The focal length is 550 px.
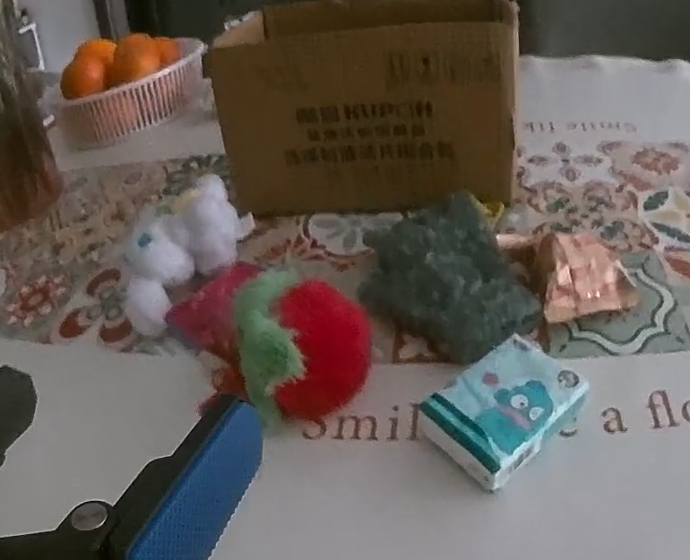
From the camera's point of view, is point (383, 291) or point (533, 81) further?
point (533, 81)

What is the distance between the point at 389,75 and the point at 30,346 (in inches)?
13.74

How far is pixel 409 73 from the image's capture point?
14.61 inches

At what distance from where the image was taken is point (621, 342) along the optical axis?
30.0 cm

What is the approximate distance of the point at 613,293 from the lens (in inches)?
12.40

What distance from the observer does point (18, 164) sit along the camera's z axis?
21.20 inches

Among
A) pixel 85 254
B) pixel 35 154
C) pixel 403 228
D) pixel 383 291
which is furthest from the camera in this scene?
pixel 35 154

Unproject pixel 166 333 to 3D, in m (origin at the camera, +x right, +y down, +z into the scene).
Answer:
(-0.128, 0.039, 0.378)

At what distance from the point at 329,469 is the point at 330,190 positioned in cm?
24.0

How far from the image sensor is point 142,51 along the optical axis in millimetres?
656

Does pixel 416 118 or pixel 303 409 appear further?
pixel 416 118

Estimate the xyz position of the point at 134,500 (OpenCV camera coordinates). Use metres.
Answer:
(-0.036, 0.035, 0.081)

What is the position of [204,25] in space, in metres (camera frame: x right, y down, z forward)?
(-0.528, -0.850, 1.738)

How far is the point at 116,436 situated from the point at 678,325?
1.168 ft

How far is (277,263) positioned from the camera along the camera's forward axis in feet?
1.393

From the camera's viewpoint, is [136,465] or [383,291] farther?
[383,291]

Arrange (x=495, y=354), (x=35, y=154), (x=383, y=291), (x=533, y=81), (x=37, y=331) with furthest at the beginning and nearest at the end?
(x=533, y=81), (x=35, y=154), (x=37, y=331), (x=383, y=291), (x=495, y=354)

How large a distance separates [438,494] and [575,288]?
0.152 m

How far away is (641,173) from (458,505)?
361 millimetres

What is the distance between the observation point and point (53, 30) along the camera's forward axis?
5.588ft

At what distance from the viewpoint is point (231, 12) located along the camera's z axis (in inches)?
66.68

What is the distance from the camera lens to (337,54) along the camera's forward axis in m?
0.372

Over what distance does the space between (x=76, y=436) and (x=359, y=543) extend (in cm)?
19.5
